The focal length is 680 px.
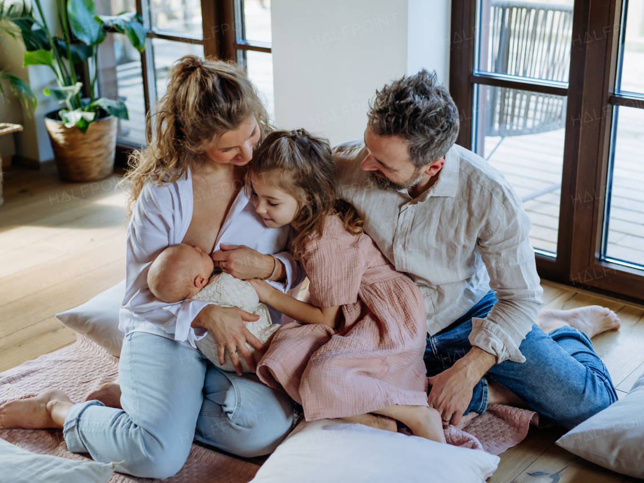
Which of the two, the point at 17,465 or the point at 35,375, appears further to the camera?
the point at 35,375

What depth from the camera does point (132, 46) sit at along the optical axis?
12.2 ft

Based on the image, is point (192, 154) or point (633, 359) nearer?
point (192, 154)

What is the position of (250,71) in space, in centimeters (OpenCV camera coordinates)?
(-34, -81, 324)

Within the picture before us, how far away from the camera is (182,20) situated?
3432 millimetres

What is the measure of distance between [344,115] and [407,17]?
454 mm

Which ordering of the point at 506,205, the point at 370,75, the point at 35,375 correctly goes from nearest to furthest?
the point at 506,205 < the point at 35,375 < the point at 370,75

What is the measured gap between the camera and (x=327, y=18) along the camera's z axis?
2.57 metres

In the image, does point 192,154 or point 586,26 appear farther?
point 586,26

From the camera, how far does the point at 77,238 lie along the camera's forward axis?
10.0 feet

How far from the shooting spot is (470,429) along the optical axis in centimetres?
176

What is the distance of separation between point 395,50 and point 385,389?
1332mm

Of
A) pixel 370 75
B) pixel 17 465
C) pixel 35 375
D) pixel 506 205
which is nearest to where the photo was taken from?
pixel 17 465

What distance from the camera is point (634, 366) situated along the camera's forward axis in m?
2.02

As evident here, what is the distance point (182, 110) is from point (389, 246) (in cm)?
60

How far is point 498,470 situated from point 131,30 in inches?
108

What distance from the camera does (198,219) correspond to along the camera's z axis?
1.72 meters

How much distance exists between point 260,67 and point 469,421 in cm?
201

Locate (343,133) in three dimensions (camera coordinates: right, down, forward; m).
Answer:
(0.08, -0.42, 2.65)

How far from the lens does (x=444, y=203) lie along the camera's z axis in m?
1.63

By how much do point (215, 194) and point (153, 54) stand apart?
7.13ft

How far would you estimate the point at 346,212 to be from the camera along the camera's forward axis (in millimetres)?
1693

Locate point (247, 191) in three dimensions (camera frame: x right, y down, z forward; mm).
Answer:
(-186, -126, 1695)
